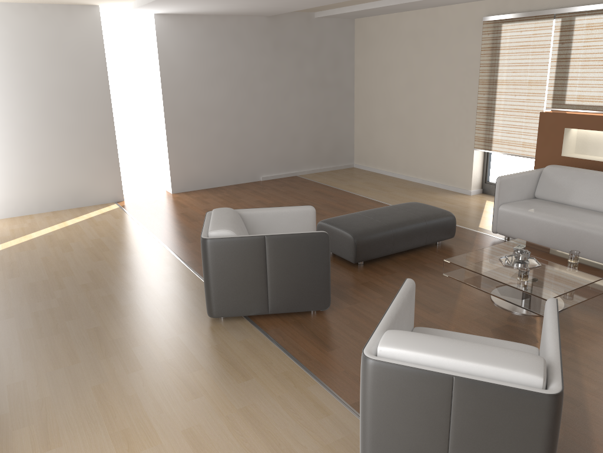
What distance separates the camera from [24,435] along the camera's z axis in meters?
2.70

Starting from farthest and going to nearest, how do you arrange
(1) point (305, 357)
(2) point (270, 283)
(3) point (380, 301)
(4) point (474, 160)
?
(4) point (474, 160) → (3) point (380, 301) → (2) point (270, 283) → (1) point (305, 357)

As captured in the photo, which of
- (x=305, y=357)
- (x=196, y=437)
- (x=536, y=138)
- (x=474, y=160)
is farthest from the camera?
(x=474, y=160)

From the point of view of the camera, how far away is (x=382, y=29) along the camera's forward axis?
8.23m

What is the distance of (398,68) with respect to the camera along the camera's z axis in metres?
8.09

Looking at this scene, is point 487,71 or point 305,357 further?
point 487,71

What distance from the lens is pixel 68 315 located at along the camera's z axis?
4.02m

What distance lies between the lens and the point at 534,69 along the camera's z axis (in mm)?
6114

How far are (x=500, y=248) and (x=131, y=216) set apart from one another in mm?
4512

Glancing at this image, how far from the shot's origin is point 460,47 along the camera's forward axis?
7.01 meters

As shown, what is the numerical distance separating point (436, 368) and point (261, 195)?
5736 millimetres

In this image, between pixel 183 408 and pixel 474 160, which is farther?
pixel 474 160

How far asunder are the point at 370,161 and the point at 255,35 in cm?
284

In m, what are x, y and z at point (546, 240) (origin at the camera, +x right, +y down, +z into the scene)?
(2.32, 0.13, 4.93)

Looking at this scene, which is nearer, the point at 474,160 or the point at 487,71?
the point at 487,71

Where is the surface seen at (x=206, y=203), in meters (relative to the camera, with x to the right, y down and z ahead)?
(-1.31, -0.31, 7.21)

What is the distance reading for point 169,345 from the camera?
3542 millimetres

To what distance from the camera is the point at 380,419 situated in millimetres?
2146

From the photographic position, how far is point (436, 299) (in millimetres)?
4119

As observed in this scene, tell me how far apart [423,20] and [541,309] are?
535cm

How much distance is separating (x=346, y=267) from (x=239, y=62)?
441cm

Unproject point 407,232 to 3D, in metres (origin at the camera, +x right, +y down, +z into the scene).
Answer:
(1.00, 0.05, 4.95)

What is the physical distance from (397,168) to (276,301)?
5225 millimetres
